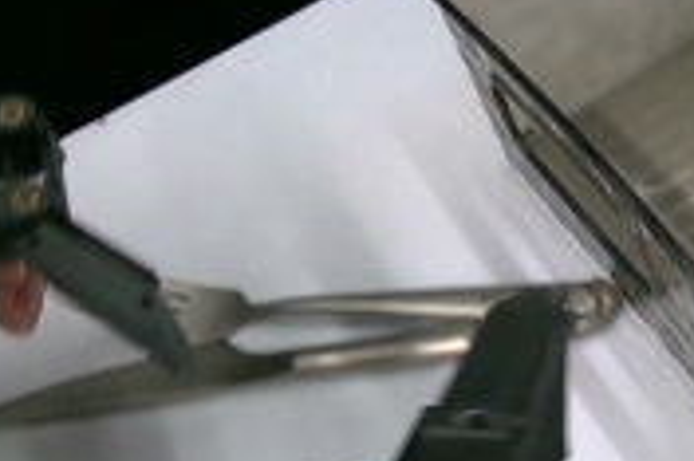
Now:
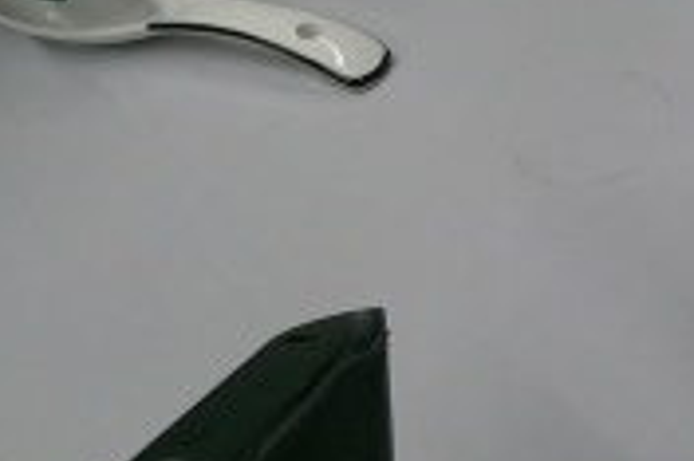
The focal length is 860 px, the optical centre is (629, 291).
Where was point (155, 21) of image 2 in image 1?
out of view
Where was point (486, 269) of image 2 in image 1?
out of view
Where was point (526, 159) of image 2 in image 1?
out of view
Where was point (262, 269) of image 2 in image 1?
out of view
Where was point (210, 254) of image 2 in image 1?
out of view
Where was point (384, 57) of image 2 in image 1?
out of view
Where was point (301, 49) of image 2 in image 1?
out of view
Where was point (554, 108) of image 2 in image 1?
out of view
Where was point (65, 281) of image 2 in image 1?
out of view
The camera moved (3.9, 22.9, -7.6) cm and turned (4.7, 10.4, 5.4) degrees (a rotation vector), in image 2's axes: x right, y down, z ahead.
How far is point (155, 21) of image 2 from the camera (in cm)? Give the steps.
Match in image 1: out of view, so can't triangulate
Depth by eye: about 23.7 cm
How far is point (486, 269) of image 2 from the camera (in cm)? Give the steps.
Match in image 1: out of view, so can't triangulate
Depth by eye: about 17.7 cm
